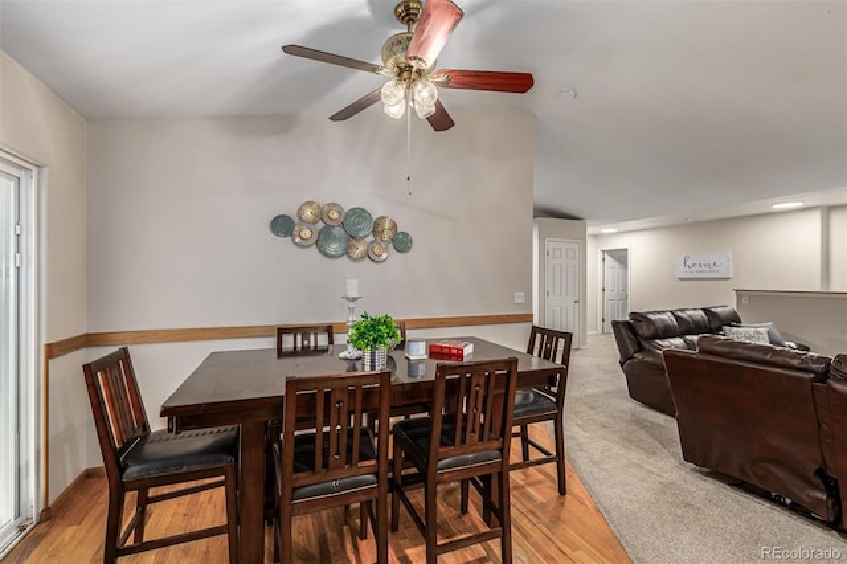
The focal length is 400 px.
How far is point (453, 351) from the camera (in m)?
2.229
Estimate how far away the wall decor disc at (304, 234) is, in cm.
312.9
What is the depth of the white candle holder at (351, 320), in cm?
232.2
